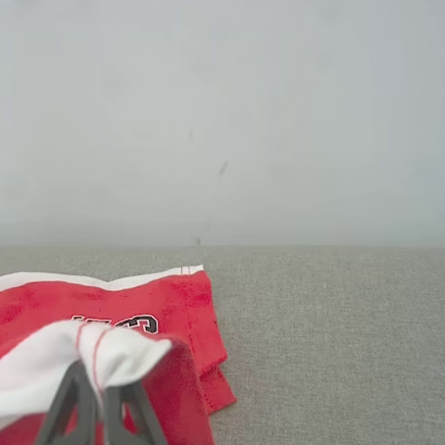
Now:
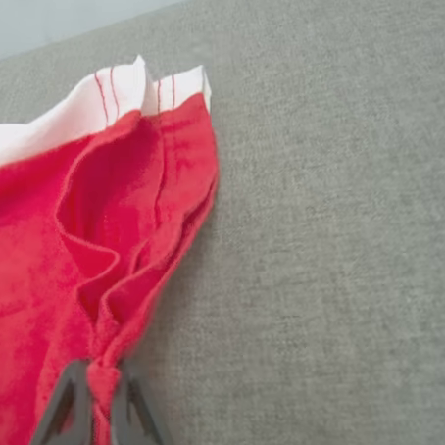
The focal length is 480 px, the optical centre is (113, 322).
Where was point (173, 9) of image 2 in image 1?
[211, 263]
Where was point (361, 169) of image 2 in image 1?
[307, 414]
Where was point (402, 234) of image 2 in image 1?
out of view
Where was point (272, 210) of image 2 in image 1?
[255, 427]
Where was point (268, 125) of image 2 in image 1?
[259, 371]
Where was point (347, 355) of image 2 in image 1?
out of view
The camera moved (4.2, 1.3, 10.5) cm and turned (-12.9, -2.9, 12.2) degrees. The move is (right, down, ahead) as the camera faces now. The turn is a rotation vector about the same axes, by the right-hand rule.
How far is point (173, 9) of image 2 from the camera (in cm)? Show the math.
In image 1: (211, 263)
Lens distortion: too large to triangulate
Estimated depth ~ 22.8 cm
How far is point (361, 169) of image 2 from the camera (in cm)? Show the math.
In image 1: (307, 414)
Lens distortion: small
With the camera's turn undone = (307, 414) rotated by (12.9, 2.9, -12.2) degrees = (338, 260)
Shift in y = 260 - 169 = 91 px
Pixels from centre = 260 - 322 = -62 px
Depth = (focal length * move down - pixels from centre * move ahead) / shift = (480 * 1.3 - (-62) * 10.5) / 91 = (624 - (-651)) / 91 = 1275 / 91 = 14.0 cm
